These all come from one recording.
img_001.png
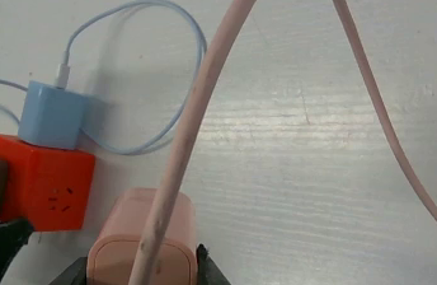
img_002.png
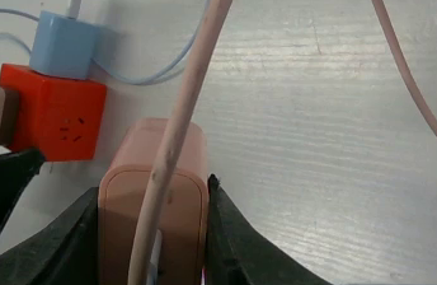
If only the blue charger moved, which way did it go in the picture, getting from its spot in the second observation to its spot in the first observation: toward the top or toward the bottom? toward the bottom
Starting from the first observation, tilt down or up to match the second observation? down
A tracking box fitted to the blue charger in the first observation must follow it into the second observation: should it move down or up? up
